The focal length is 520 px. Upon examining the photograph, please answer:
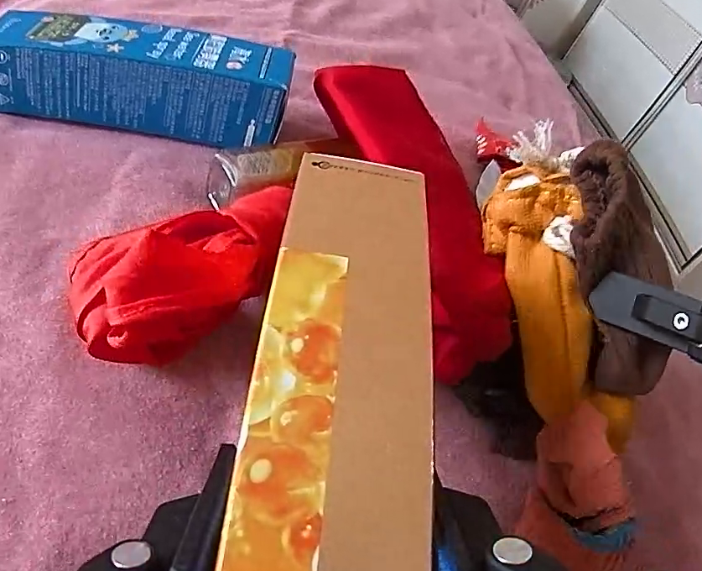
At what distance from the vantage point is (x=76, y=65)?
213 millimetres

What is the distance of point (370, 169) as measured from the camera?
0.468 ft

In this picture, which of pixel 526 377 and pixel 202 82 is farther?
pixel 202 82

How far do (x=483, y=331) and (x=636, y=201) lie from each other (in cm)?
7.4

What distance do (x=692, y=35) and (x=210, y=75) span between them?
1.795 meters

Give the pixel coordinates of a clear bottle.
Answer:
(252, 164)

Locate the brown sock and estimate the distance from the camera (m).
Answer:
(613, 222), 0.160 m

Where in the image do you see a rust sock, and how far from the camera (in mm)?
(579,491), 143 mm

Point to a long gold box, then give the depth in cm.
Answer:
(345, 374), 9.7 cm

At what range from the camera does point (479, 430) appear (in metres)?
0.206

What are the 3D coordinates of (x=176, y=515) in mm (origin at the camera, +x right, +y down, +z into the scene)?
(-31, 40, 81)

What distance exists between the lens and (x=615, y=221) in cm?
15.9

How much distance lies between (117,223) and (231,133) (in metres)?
0.080

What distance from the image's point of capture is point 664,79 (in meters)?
1.441

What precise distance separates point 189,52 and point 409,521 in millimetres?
235

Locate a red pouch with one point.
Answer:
(403,164)

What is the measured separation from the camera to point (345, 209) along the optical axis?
0.129m

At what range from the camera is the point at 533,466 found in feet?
0.672

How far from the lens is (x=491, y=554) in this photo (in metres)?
0.072

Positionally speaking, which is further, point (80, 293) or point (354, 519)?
point (80, 293)

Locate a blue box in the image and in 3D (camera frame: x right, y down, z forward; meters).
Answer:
(131, 75), at (-0.105, -0.105, 0.222)

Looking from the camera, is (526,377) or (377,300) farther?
(526,377)

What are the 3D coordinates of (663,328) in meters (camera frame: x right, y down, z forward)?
(0.106, 0.012, 0.152)
